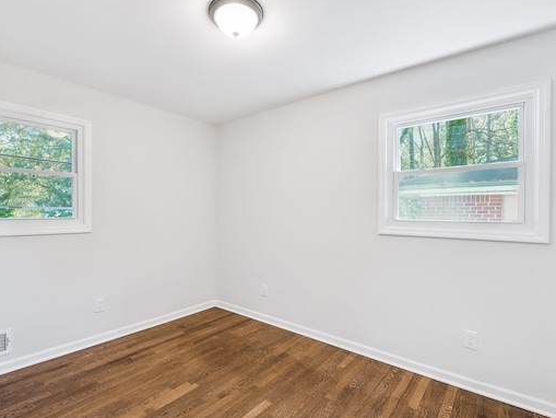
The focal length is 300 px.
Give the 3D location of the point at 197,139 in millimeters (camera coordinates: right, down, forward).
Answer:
(-1046, -885, 3770)

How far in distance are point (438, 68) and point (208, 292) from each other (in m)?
3.43

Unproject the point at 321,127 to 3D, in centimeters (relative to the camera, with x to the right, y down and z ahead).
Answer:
(42, -81, 304)

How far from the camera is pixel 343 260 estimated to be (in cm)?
289

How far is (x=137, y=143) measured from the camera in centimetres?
313

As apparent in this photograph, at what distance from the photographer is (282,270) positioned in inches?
132

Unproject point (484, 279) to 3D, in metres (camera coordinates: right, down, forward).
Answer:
(1.46, 0.50, 2.23)

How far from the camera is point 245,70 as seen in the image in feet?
8.24

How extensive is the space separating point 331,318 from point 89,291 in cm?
235

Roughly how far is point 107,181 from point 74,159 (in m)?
0.34

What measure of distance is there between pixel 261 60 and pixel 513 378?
9.49 ft

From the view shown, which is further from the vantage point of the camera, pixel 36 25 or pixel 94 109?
pixel 94 109

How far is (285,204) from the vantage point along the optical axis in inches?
131

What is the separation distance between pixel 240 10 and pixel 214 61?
70cm

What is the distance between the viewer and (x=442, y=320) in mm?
2379

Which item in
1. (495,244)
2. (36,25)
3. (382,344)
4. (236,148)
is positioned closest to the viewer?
(36,25)

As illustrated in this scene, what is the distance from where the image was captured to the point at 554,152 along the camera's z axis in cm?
202

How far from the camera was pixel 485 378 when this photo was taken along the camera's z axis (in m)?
2.21

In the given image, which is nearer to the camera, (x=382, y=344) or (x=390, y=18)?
(x=390, y=18)

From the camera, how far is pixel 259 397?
2.05 meters

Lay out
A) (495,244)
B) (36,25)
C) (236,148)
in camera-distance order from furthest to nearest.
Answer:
(236,148) > (495,244) > (36,25)

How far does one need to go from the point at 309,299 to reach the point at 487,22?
8.44ft

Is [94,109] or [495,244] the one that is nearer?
[495,244]
